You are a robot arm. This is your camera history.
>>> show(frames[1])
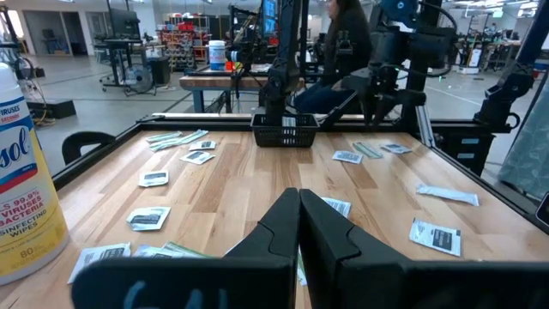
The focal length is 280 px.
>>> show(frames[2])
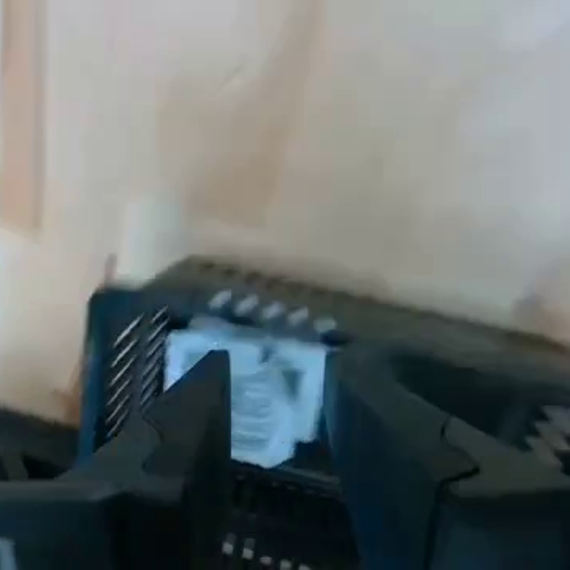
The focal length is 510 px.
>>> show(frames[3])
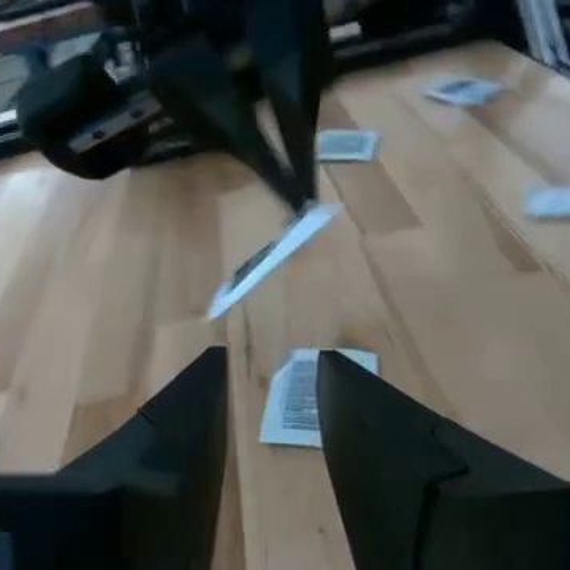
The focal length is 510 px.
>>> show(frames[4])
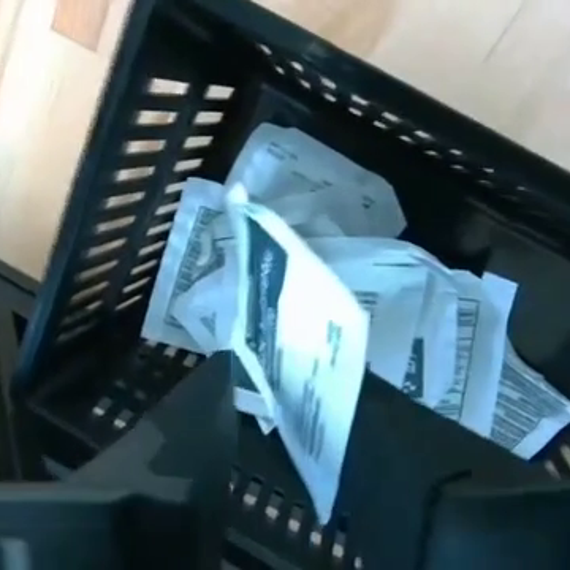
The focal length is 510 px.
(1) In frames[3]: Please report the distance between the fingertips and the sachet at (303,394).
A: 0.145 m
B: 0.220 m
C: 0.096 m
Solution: A
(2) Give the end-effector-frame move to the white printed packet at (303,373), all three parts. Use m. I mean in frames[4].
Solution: Right: 0.002 m, up: 0.009 m, back: 0.013 m.
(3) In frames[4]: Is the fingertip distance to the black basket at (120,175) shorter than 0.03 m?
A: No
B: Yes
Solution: A
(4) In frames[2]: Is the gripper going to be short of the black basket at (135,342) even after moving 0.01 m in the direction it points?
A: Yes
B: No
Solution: A
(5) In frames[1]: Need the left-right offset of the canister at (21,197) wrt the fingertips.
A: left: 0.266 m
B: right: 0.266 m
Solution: A
